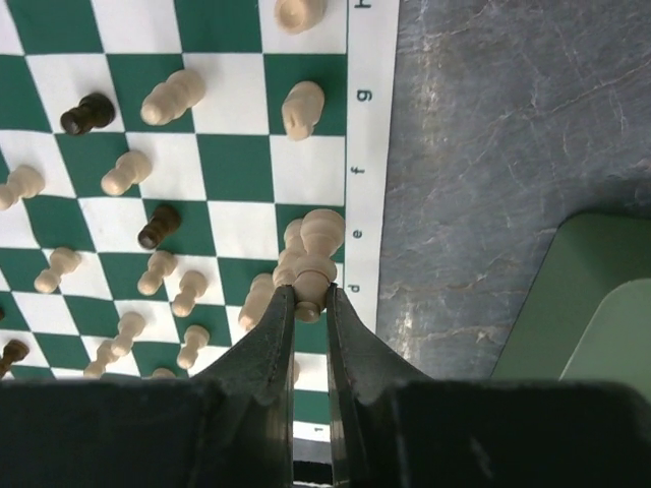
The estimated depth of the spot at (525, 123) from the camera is 0.20 m.
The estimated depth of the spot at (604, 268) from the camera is 0.18 m.
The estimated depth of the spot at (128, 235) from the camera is 0.25 m.
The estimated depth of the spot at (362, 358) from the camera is 0.09 m.
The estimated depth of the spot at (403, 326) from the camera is 0.27 m.
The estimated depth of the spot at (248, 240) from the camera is 0.25 m.
